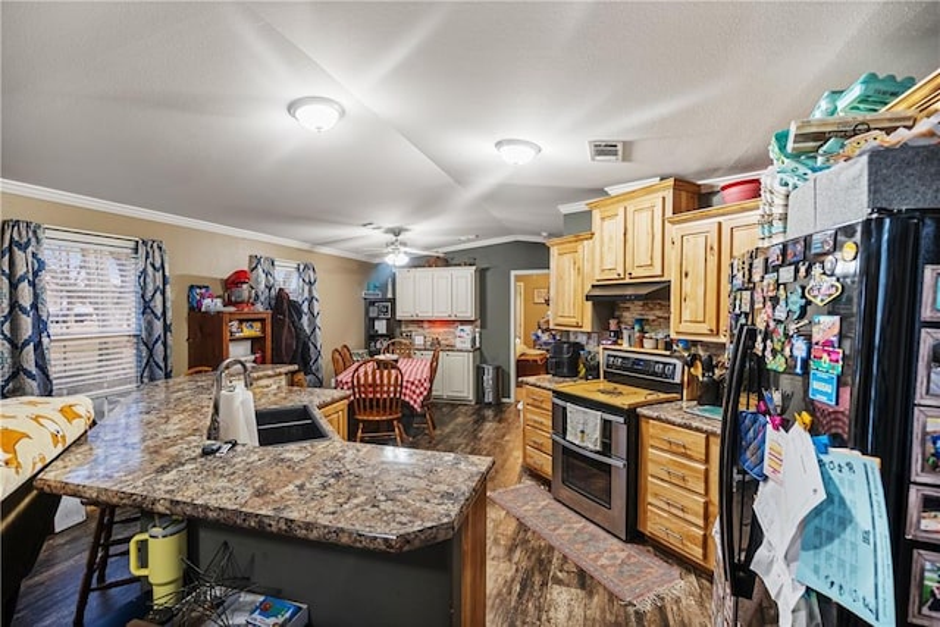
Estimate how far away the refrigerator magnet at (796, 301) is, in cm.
103.8
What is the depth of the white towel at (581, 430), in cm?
284.2
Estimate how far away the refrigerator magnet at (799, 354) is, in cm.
101.0
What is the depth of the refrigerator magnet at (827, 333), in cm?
93.2
